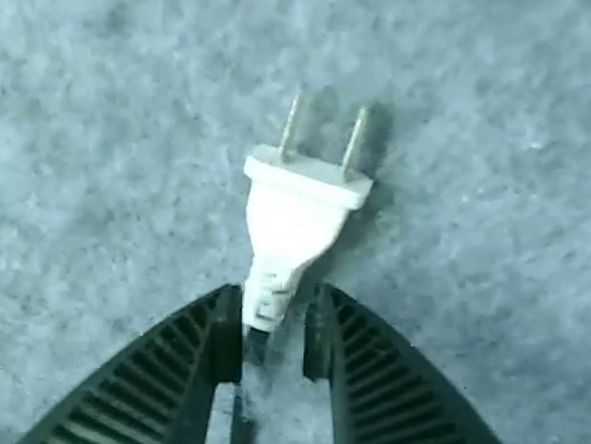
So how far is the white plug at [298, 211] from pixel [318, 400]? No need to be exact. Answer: 2 inches.
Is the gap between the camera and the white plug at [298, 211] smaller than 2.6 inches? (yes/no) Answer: No.
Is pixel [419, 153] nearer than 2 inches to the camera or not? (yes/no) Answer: No.
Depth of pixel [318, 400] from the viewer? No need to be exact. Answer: 6 inches.
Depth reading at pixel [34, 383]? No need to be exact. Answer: 7 inches.
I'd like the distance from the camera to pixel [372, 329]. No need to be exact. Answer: 4 inches.
